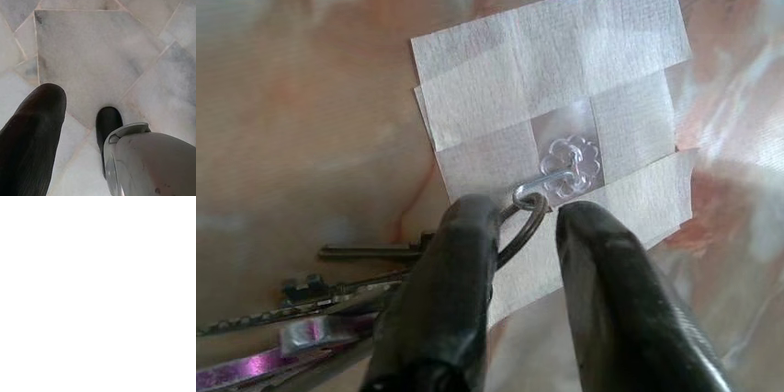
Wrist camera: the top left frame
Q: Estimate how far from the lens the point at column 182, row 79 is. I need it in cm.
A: Its depth is about 63.7 centimetres.
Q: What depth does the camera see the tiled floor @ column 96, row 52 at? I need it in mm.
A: Roughly 638 millimetres from the viewpoint.
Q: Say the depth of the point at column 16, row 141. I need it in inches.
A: It's 2.6 inches away.
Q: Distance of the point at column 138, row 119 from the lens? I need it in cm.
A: I'd estimate 63.7 centimetres.
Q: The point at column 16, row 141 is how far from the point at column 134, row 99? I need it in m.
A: I get 0.585 metres.
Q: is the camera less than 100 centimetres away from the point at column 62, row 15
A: Yes.
